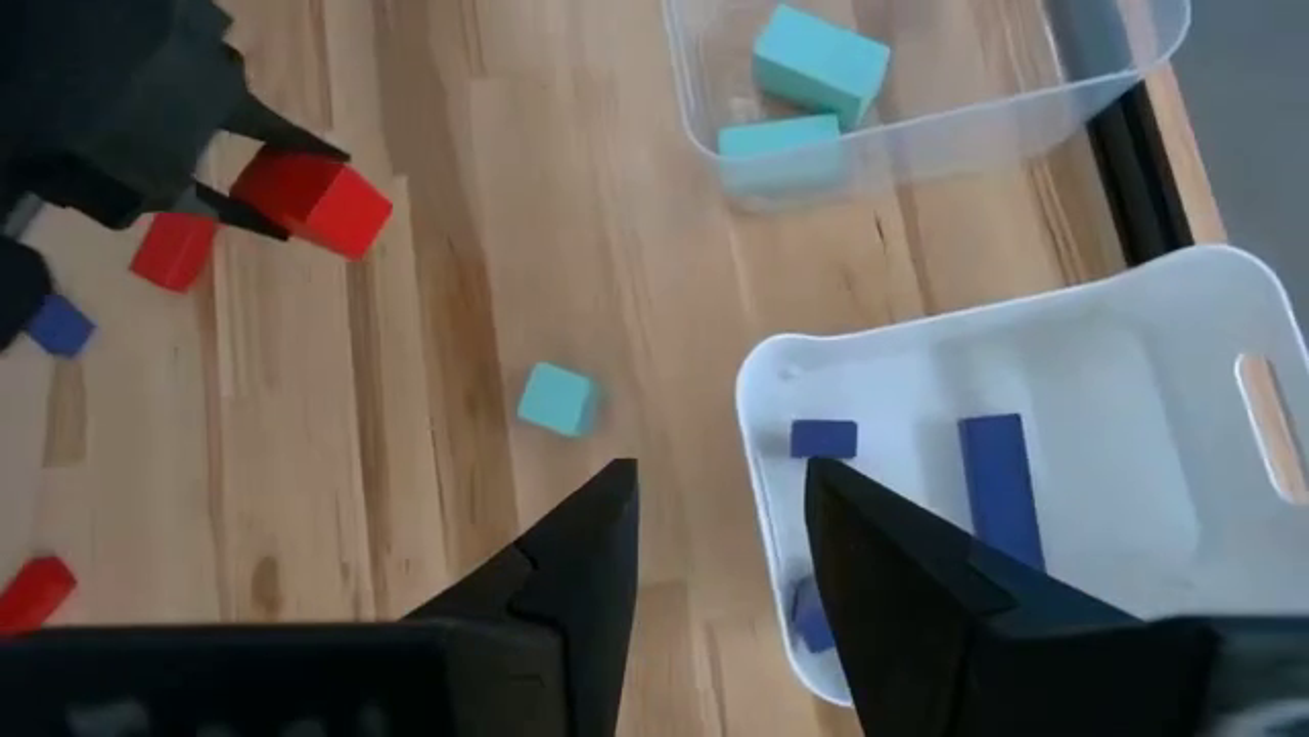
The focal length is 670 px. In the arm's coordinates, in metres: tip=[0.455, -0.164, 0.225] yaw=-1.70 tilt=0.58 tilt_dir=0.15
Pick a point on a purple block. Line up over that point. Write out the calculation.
Purple block: at (825, 439)
Going straight down, the gripper lands at: (770, 496)
Gap right in the image ≈ 0.023 m
Gap up in the image ≈ 0.020 m
Image right, in the arm's axes = (cos(yaw), sin(yaw)) = (cos(-1.70), sin(-1.70)) = (-0.129, -0.992)
Image up, in the arm's axes = (-sin(yaw), cos(yaw)) = (0.992, -0.129)
Move = gap right * image right + gap up * image up = 0.023 * (-0.129, -0.992) + 0.020 * (0.992, -0.129) = (0.017, -0.025) m
Target = tip + move = (0.455, -0.164) + (0.017, -0.025) = (0.472, -0.189) m
Length of the move = sqrt(0.017^2 + (-0.025)^2) = 0.030 m
Lined up before moving (within 0.02 m)? 0.030 >= 0.02, so no
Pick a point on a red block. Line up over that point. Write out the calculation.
Red block: at (307, 191)
Going straight down, the gripper lands at: (770, 496)
Gap right in the image ≈ -0.171 m
Gap up in the image ≈ 0.114 m
Image right, in the arm's axes = (cos(yaw), sin(yaw)) = (cos(-1.70), sin(-1.70)) = (-0.129, -0.992)
Image up, in the arm's axes = (-sin(yaw), cos(yaw)) = (0.992, -0.129)
Move = gap right * image right + gap up * image up = -0.171 * (-0.129, -0.992) + 0.114 * (0.992, -0.129) = (0.135, 0.155) m
Target = tip + move = (0.455, -0.164) + (0.135, 0.155) = (0.590, -0.009) m
Length of the move = sqrt(0.135^2 + 0.155^2) = 0.206 m
Lined up before moving (within 0.02 m)? 0.206 >= 0.02, so no
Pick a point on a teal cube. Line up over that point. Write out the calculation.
Teal cube: at (561, 396)
Going straight down, the gripper lands at: (770, 496)
Gap right in the image ≈ -0.099 m
Gap up in the image ≈ 0.047 m
Image right, in the arm's axes = (cos(yaw), sin(yaw)) = (cos(-1.70), sin(-1.70)) = (-0.129, -0.992)
Image up, in the arm's axes = (-sin(yaw), cos(yaw)) = (0.992, -0.129)
Move = gap right * image right + gap up * image up = -0.099 * (-0.129, -0.992) + 0.047 * (0.992, -0.129) = (0.059, 0.092) m
Target = tip + move = (0.455, -0.164) + (0.059, 0.092) = (0.514, -0.072) m
Length of the move = sqrt(0.059^2 + 0.092^2) = 0.109 m
Lined up before moving (within 0.02 m)? 0.109 >= 0.02, so no
